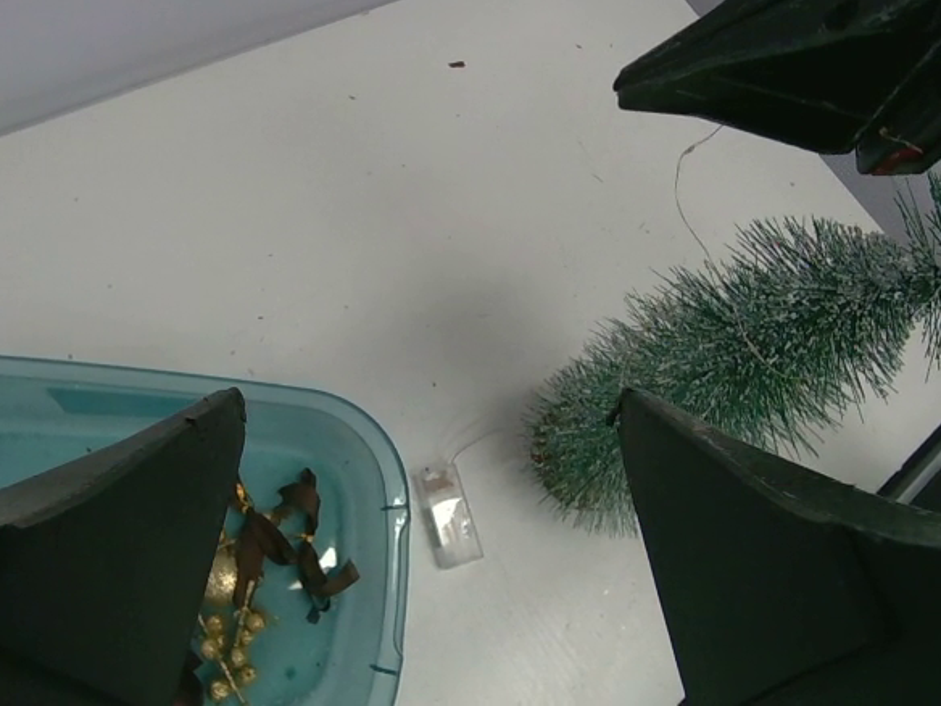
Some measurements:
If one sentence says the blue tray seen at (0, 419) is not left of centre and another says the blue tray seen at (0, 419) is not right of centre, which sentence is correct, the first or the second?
the second
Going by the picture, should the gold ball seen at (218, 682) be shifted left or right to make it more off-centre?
left
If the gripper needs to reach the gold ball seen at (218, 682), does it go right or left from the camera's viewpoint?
left
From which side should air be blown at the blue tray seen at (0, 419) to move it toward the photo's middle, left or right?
left
